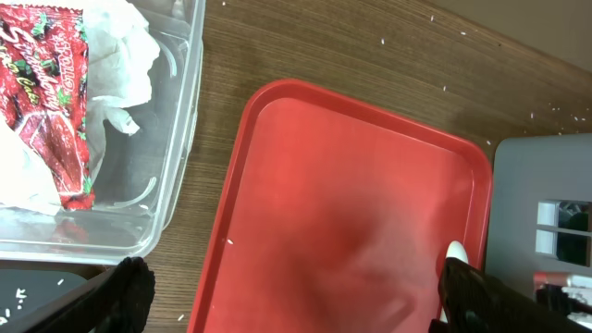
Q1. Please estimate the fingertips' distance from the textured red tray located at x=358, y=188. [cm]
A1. 22.9 cm in a straight line.

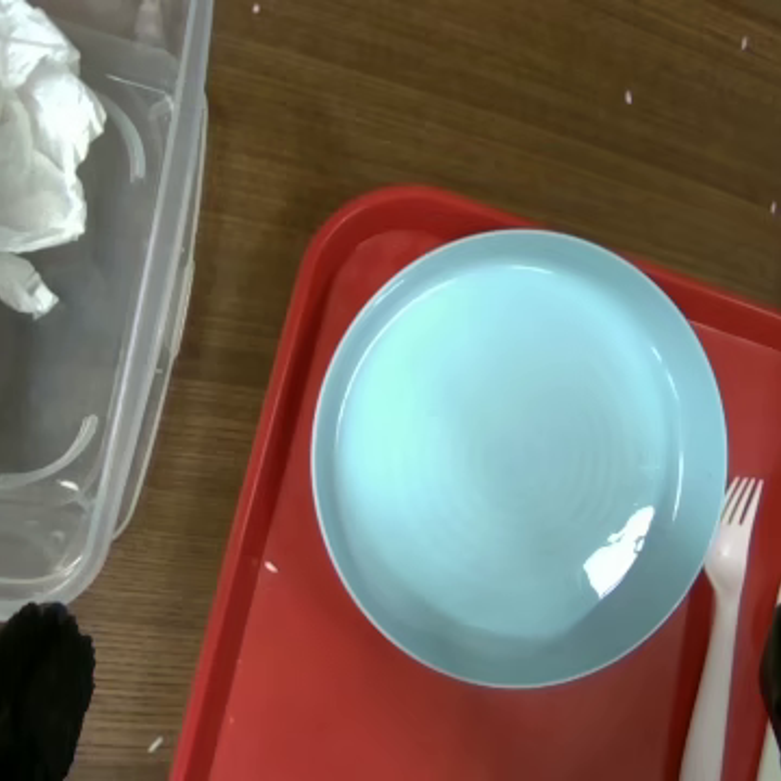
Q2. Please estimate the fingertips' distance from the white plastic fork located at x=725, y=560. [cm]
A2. 27.5 cm in a straight line.

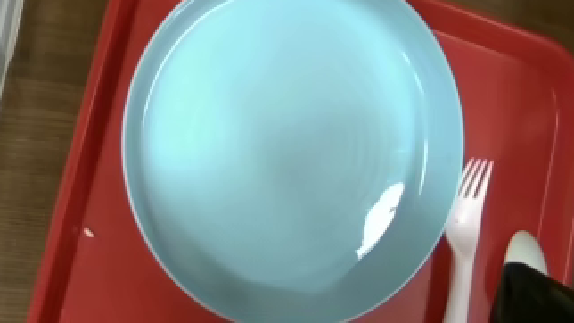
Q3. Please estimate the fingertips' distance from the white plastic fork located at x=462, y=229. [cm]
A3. 27.5 cm in a straight line.

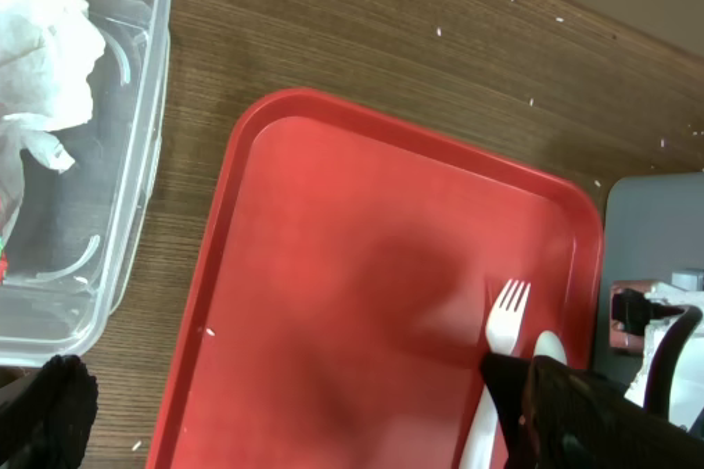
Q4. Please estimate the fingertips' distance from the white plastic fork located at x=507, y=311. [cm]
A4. 27.9 cm in a straight line.

